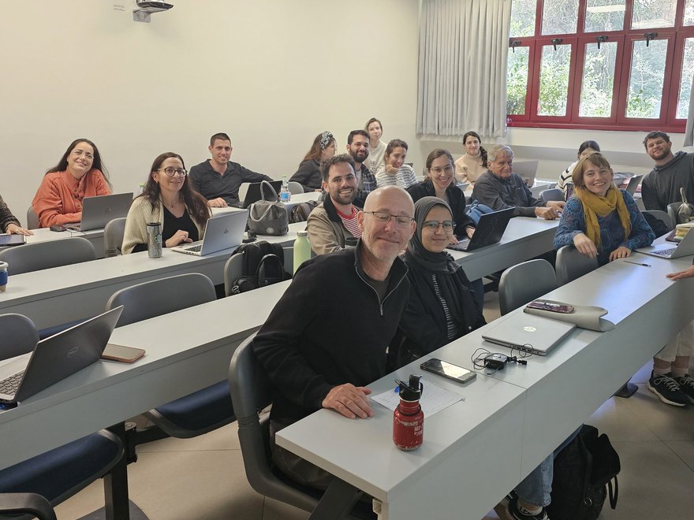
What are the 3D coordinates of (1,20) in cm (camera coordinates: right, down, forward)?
(-284, -197, 501)

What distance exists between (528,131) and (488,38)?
1419mm

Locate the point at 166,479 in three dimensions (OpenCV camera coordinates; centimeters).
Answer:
(-76, 92, 265)

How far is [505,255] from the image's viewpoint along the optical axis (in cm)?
402

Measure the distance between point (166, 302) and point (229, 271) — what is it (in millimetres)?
512

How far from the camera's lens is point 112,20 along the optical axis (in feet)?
18.7

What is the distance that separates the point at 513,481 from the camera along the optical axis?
1.82 m

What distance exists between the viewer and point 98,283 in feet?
9.75

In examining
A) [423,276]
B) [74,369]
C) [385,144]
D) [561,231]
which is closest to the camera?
[74,369]

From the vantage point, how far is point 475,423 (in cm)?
159

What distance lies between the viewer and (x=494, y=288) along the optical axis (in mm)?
5094

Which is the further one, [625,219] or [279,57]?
[279,57]

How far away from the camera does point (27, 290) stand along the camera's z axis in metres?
2.80

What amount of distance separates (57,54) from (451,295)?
182 inches

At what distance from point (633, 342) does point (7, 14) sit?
5251mm

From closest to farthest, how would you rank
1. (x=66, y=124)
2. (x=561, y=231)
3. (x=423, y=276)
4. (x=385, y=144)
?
(x=423, y=276), (x=561, y=231), (x=66, y=124), (x=385, y=144)

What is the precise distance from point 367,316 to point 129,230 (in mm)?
2237

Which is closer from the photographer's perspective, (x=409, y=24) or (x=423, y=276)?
(x=423, y=276)

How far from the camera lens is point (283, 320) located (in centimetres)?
186

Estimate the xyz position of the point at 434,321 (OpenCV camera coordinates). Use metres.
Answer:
(0.32, 0.22, 2.30)

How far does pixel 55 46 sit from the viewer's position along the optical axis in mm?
5361

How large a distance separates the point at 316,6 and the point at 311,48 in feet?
1.69

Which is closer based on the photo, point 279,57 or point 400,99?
point 279,57
